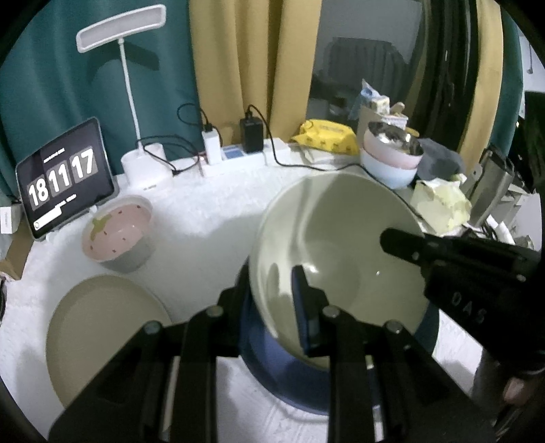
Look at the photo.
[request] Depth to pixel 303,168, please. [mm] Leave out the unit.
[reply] 413
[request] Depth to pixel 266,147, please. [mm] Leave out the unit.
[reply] 427
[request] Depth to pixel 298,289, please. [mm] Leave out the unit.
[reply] 97
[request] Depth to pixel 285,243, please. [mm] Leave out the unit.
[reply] 151
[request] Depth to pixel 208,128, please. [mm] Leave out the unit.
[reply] 353
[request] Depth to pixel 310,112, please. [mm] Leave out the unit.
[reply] 686
